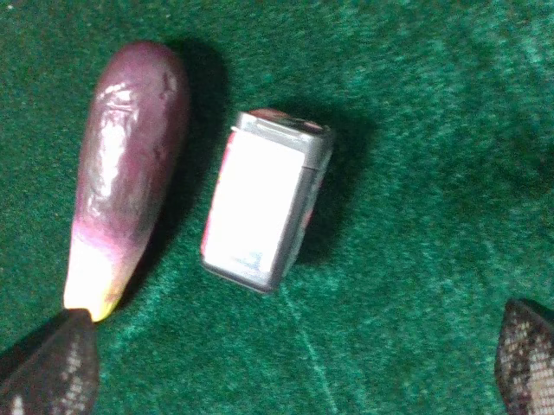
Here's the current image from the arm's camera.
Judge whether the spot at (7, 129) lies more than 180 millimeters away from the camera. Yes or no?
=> Yes.
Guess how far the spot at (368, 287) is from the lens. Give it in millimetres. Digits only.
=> 283
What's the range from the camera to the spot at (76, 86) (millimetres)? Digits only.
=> 282
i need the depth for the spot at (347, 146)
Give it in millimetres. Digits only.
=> 267
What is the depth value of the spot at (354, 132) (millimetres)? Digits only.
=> 265
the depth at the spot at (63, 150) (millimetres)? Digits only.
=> 292
